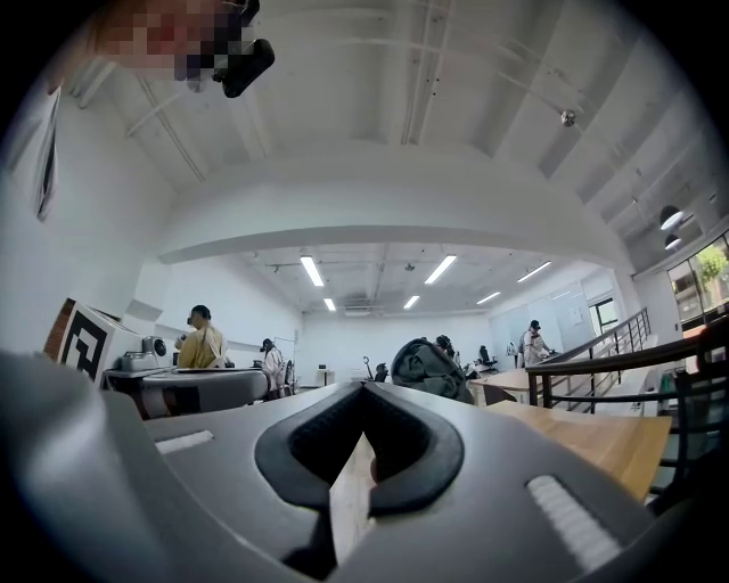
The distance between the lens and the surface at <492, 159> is 5.7 feet.
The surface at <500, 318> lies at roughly 17.5 feet from the camera.
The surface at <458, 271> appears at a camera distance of 16.3 feet.
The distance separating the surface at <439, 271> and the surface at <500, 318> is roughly 13.7 feet.
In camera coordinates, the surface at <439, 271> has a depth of 11.1 feet.
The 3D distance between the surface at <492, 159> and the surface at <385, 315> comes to 16.9 feet.
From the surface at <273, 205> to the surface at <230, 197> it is 2.0 feet.
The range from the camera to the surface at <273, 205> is 4.4 feet.
